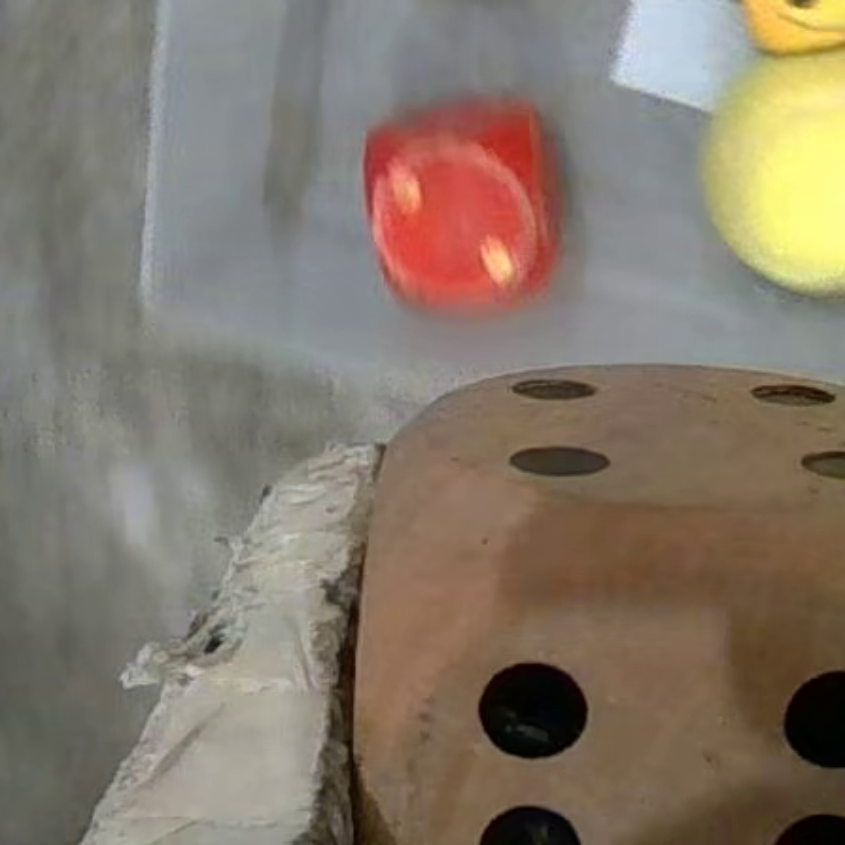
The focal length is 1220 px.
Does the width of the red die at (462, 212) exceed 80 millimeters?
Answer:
No
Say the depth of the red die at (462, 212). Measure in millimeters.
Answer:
329 millimeters
